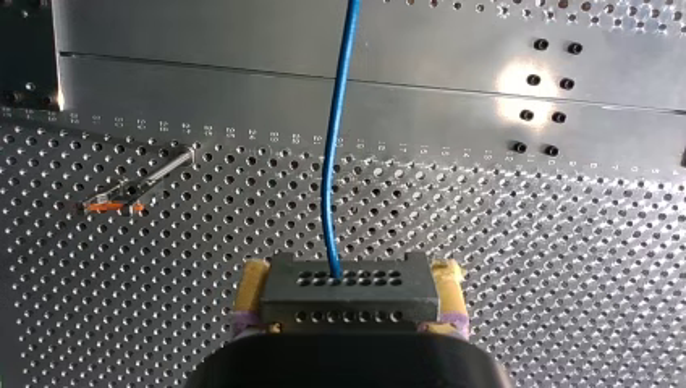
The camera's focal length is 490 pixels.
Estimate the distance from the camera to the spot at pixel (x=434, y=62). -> About 42.1cm from the camera.
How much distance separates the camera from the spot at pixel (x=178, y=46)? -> I'd estimate 40.8cm.
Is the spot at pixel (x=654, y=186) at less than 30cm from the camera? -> no
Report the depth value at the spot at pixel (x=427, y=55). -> It's roughly 41.9cm from the lens.
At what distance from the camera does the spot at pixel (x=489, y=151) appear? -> 44.8cm, roughly.
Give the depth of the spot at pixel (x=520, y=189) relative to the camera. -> Roughly 46.0cm.
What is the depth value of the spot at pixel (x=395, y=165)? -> Somewhere near 44.7cm.
